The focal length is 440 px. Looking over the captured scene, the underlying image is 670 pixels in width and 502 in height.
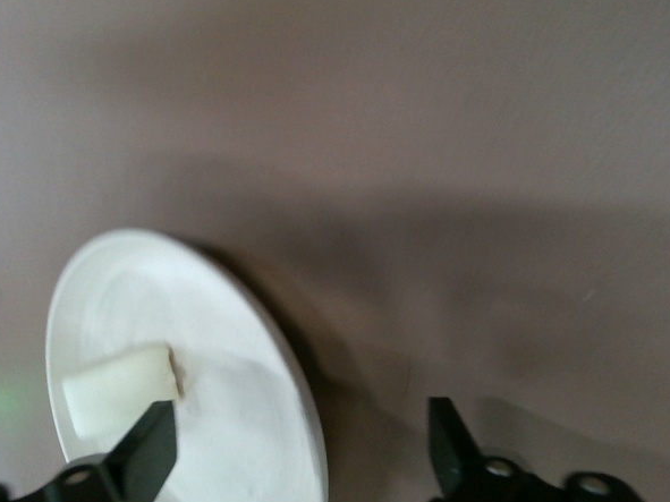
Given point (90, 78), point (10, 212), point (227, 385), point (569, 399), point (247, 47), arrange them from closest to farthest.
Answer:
point (569, 399) < point (247, 47) < point (227, 385) < point (90, 78) < point (10, 212)

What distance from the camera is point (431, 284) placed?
0.529 ft

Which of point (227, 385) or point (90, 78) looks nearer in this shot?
point (227, 385)

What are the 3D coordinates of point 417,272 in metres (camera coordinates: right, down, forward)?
(0.031, 0.008, 0.163)

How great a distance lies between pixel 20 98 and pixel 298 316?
0.839ft

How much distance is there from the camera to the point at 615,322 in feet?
0.435

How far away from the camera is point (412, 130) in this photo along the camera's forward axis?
157mm

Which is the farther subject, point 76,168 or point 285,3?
point 76,168

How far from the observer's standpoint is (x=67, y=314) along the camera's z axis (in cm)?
25.7

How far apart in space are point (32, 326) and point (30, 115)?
0.509 ft

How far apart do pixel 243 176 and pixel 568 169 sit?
13.2cm

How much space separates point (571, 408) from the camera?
142 mm

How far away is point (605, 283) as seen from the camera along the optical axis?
0.435ft

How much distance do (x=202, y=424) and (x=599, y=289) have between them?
0.193 meters

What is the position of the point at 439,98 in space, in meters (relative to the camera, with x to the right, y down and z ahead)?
(0.036, -0.053, 0.150)

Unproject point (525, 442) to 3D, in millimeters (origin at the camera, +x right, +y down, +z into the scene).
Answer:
(66, 66, 151)

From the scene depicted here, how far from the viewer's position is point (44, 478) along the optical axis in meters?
0.351

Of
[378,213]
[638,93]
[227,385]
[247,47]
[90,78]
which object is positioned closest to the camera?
[638,93]

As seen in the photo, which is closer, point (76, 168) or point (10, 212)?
point (76, 168)

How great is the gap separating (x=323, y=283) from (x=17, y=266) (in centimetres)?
27.3

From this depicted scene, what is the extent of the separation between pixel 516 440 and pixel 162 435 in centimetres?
11.9

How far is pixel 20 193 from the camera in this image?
1.012 ft

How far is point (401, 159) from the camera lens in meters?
0.160
